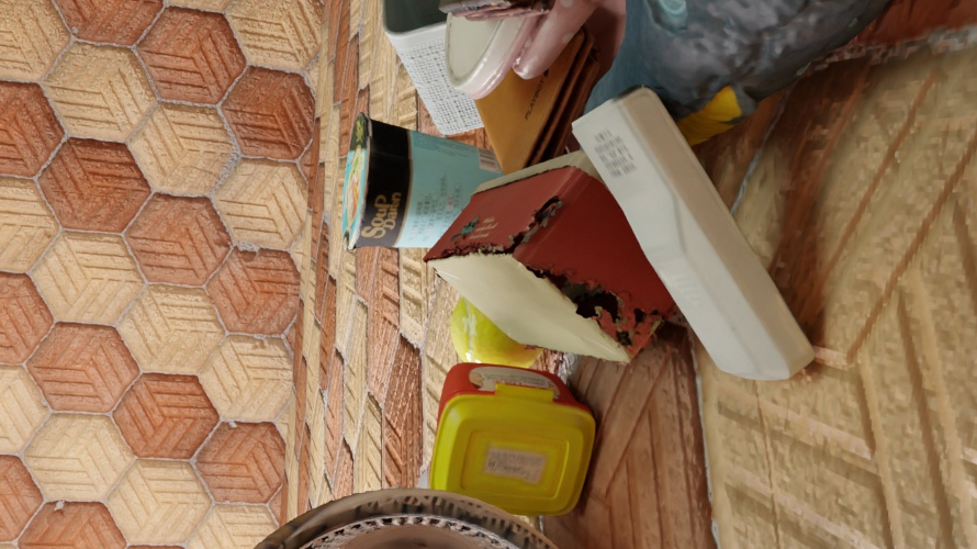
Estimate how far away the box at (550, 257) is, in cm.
51.9
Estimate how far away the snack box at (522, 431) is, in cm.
60.7
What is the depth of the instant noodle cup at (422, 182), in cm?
80.8
